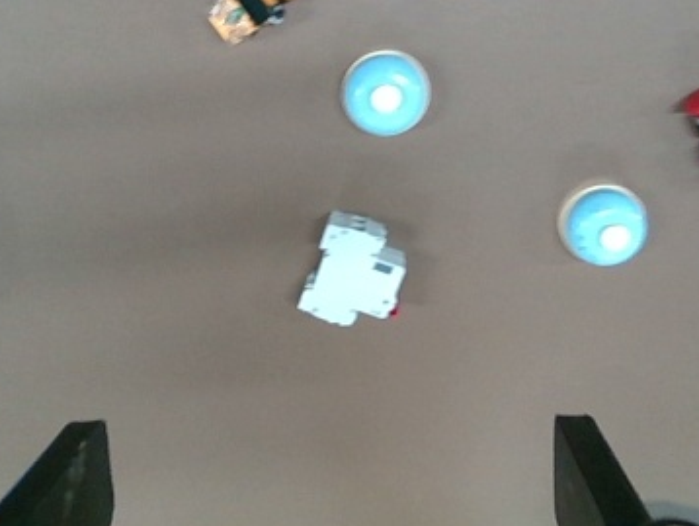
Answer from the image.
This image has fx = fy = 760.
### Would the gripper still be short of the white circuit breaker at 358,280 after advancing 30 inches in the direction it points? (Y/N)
N.

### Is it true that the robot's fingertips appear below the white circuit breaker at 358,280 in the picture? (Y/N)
Y.

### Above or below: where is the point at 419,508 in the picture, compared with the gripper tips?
Below.

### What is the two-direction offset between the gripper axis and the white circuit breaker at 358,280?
0.1 inches left and 3.1 inches down.

